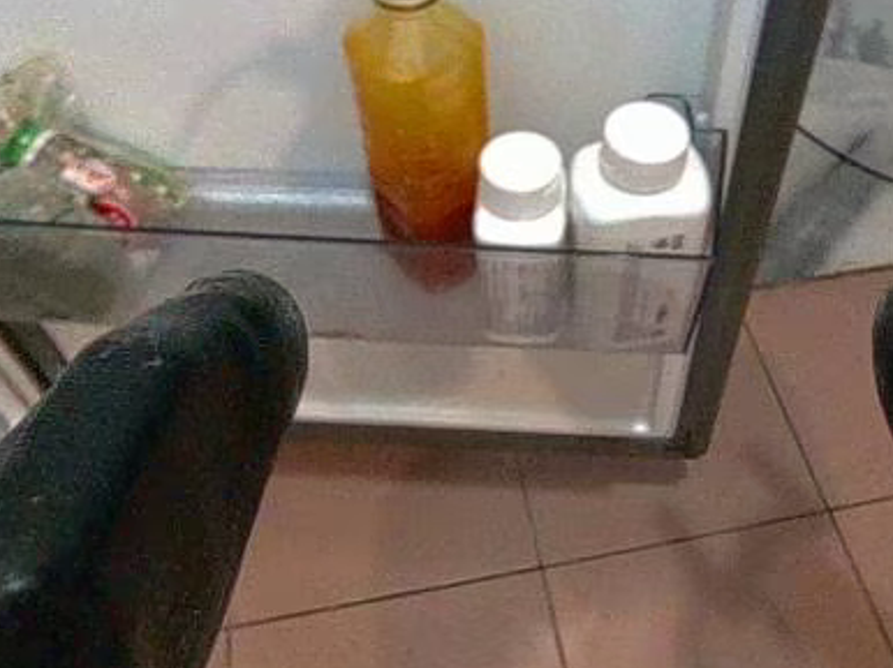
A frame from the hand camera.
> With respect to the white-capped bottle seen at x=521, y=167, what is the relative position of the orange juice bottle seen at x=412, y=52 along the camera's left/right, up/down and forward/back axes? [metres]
0.05 m left, 0.05 m up, 0.02 m back
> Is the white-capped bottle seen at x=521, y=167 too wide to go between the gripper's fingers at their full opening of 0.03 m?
yep
